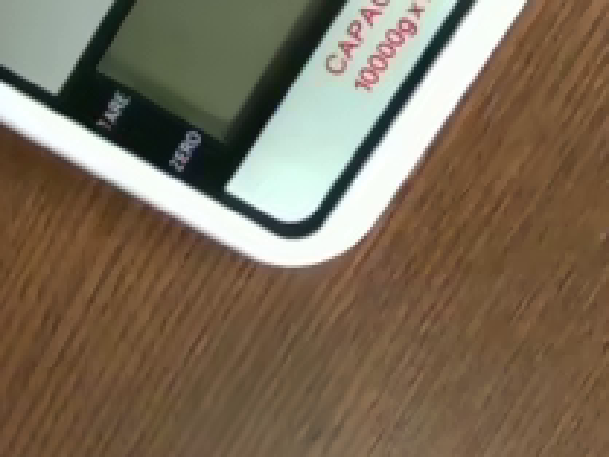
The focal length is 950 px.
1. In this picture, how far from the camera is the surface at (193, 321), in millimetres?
153 millimetres
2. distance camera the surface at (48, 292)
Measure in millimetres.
152 millimetres
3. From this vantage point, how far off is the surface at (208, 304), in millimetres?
152 millimetres
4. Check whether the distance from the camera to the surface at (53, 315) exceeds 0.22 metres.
No
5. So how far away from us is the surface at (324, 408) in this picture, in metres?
0.157 metres
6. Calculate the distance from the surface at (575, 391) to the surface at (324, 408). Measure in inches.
1.6 inches
